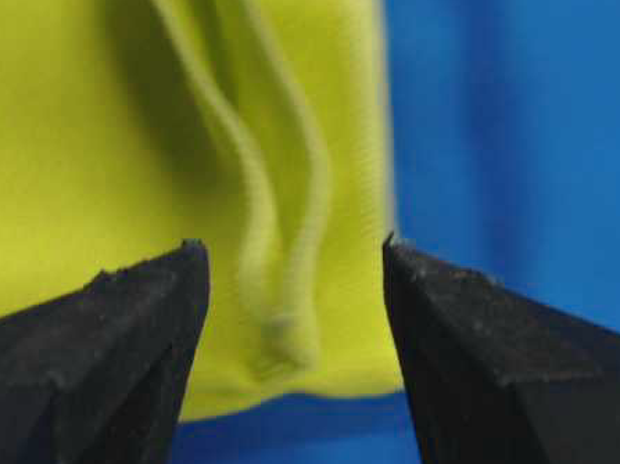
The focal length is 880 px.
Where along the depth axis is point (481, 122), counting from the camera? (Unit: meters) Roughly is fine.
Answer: 0.28 m.
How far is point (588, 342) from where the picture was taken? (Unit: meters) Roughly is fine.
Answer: 0.10 m.
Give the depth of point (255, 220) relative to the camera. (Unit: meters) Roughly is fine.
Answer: 0.25 m.
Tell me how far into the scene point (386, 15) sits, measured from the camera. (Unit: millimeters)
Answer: 287 mm.
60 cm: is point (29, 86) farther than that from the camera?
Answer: Nope.
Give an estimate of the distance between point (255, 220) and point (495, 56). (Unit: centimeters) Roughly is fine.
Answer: 10 cm.
